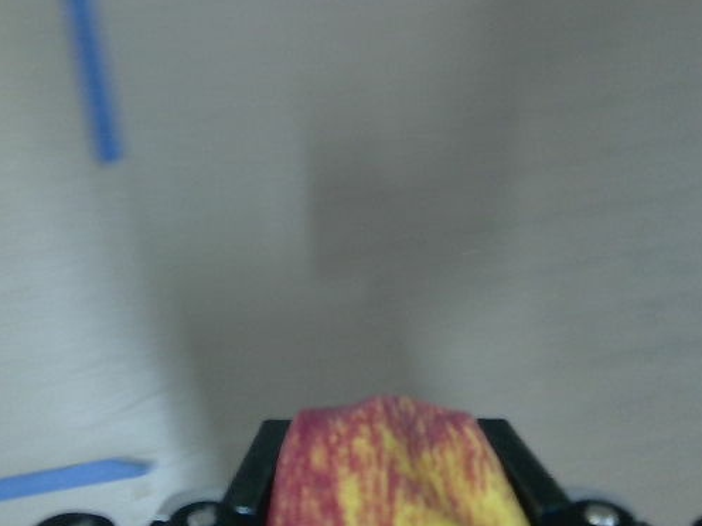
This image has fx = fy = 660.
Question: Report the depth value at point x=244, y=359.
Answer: 9.1in

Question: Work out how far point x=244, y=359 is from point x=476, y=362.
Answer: 3.2in

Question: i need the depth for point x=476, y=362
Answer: 9.2in

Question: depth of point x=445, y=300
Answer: 9.0in

